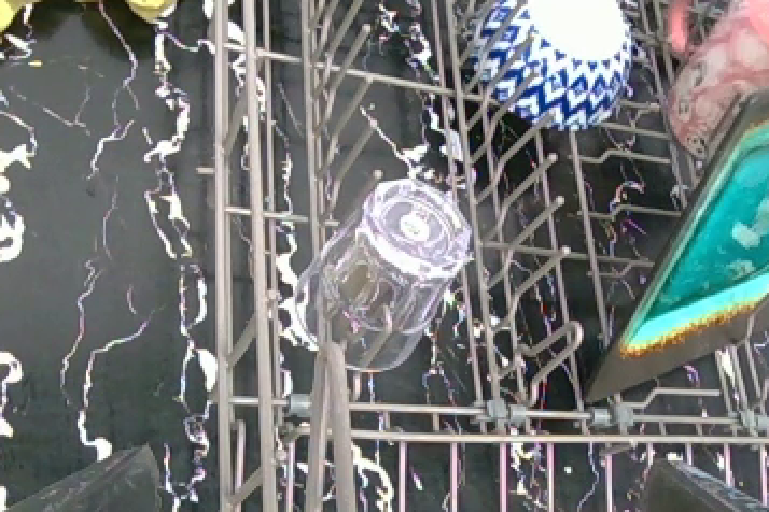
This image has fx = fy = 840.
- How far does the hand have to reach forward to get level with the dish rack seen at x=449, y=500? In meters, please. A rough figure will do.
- around 0.18 meters
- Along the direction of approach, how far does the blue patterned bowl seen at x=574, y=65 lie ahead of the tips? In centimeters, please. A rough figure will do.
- around 41 centimeters
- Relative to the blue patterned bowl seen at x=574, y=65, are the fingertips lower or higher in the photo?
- lower
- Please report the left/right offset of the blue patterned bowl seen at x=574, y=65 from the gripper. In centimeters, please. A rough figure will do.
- right 10 centimeters
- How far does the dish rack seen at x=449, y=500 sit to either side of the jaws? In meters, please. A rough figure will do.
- right 0.02 meters
